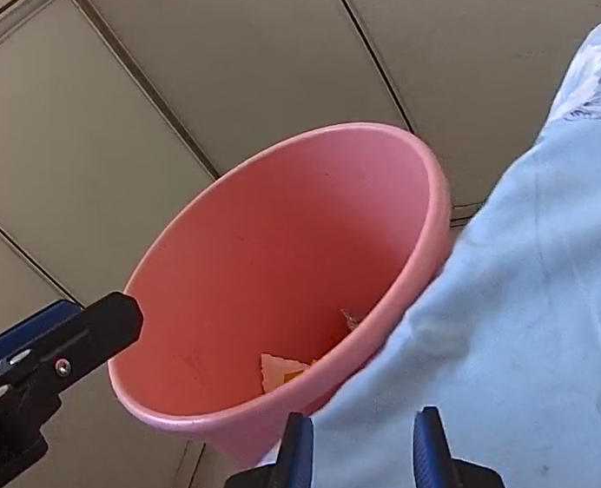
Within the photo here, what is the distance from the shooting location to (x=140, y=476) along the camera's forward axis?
730mm

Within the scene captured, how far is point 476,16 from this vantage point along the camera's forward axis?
0.610m

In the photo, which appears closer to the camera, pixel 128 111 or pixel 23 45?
pixel 23 45

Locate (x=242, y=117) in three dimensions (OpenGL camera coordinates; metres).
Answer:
(-0.096, 0.207, -0.859)

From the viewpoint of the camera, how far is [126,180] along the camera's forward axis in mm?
805

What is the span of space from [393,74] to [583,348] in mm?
613

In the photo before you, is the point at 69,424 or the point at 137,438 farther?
the point at 137,438

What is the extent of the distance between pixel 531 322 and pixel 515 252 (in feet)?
0.108

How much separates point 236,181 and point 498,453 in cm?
27.9

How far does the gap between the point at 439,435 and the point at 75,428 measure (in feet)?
2.237

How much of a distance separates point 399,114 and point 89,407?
2.005 ft

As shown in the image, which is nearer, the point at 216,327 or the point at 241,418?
the point at 241,418

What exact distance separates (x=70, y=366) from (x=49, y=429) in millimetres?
578

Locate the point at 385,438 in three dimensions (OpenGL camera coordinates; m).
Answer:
(0.030, -0.071, -0.185)

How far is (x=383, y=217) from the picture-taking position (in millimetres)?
376

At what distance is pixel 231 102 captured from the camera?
83.8 centimetres

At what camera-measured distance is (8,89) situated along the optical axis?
641 millimetres

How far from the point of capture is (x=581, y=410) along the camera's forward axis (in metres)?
0.154

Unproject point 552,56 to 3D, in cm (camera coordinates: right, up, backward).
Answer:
(31.9, 25.0, -61.0)

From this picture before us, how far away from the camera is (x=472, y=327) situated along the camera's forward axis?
0.648ft

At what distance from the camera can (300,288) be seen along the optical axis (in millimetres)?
431

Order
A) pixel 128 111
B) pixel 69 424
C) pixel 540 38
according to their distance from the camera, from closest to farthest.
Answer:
pixel 540 38 < pixel 69 424 < pixel 128 111

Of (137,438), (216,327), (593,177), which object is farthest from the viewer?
(137,438)
